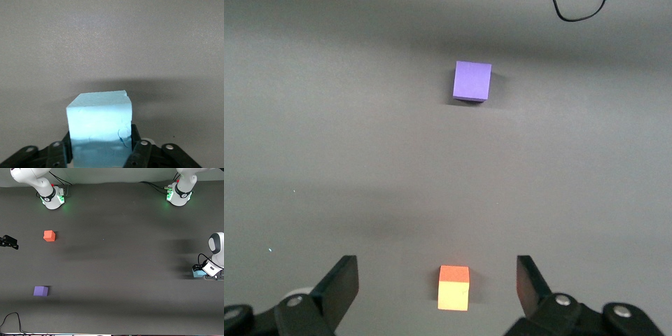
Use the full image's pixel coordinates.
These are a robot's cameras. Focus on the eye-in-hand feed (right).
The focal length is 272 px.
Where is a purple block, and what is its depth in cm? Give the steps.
Pixel: (471, 80)
Endpoints: (469, 100), (474, 62)
Size in pixels = sqrt((474 - 469)**2 + (100 - 62)**2) = 38 px
Actual size ~ 6.5 cm
Depth = focal length * actual size / size in pixels = 272 * 6.5 / 38 = 46.5 cm
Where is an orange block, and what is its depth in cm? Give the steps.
Pixel: (454, 287)
Endpoints: (437, 287), (469, 288)
Size in pixels = sqrt((469 - 437)**2 + (288 - 287)**2) = 32 px
Actual size ~ 6.2 cm
Depth = focal length * actual size / size in pixels = 272 * 6.2 / 32 = 52.7 cm
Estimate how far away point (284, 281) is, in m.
0.604
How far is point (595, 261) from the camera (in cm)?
57.7
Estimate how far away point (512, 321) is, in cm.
60.5
